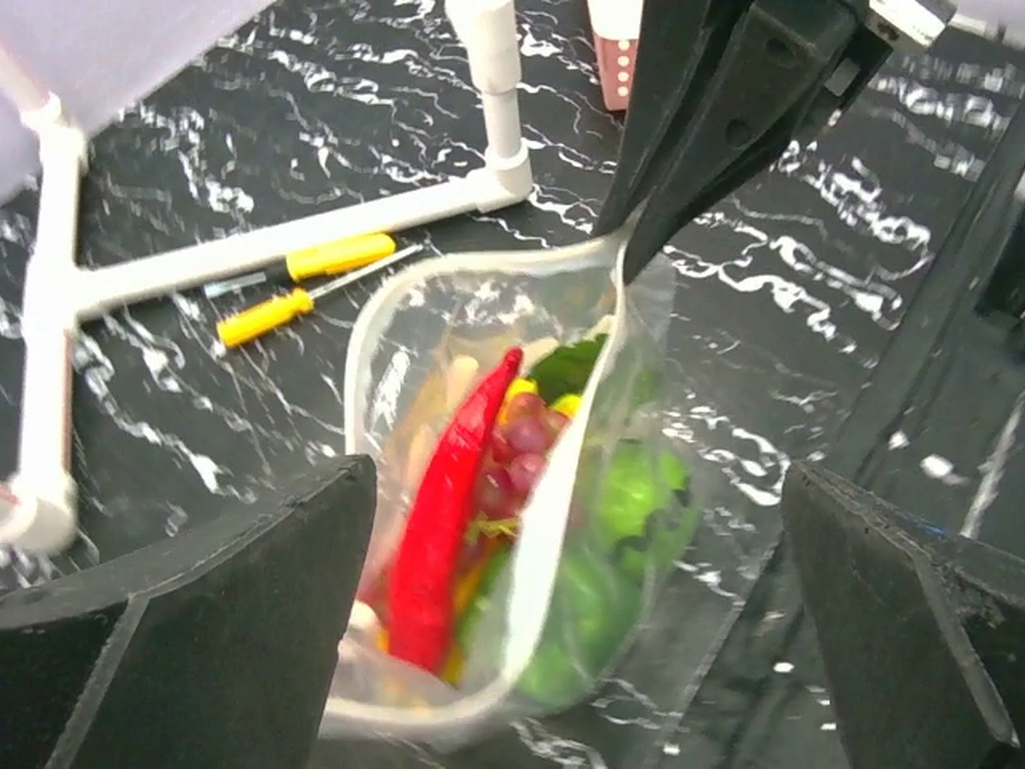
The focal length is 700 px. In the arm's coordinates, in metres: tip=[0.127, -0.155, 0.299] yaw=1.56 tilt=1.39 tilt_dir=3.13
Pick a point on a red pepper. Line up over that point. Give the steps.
Red pepper: pixel (422, 612)
Going straight down, the gripper lands at: (581, 623)
Gap right in the image ~ -0.063 m
Gap up in the image ~ 0.000 m
Image right, in the arm's axes = (cos(yaw), sin(yaw)) = (cos(1.56), sin(1.56)) = (0.011, 1.000)
Image up, in the arm's axes = (-sin(yaw), cos(yaw)) = (-1.000, 0.011)
Move = gap right * image right + gap up * image up = -0.063 * (0.011, 1.000) + 0.000 * (-1.000, 0.011) = (-0.001, -0.063) m
New position = tip + move = (0.127, -0.155) + (-0.001, -0.063) = (0.126, -0.218) m
Length of the move = sqrt((-0.001)**2 + (-0.063)**2) = 0.063 m
Lined up before moving (within 0.02 m)? 0.063 >= 0.02, so no
